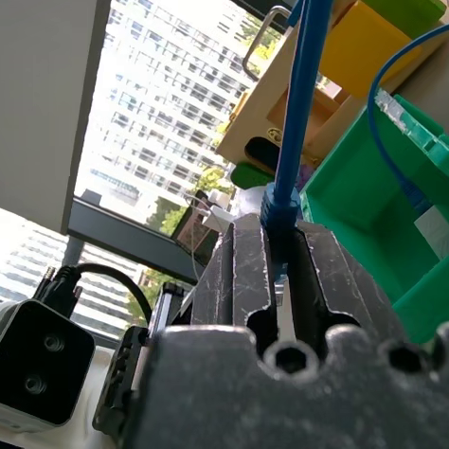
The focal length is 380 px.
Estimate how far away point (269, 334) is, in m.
0.066
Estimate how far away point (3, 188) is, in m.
1.003
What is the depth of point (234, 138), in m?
0.491
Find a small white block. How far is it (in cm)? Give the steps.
Pixel: (437, 226)
Endpoints: (427, 241), (448, 224)
Size in the image = sqrt((448 - 427)^2 + (241 - 224)^2) = 27 px
Real size: about 1.7 cm
Depth = focal length * real size / size in the image = 380 * 1.7 / 27 = 23.9 cm
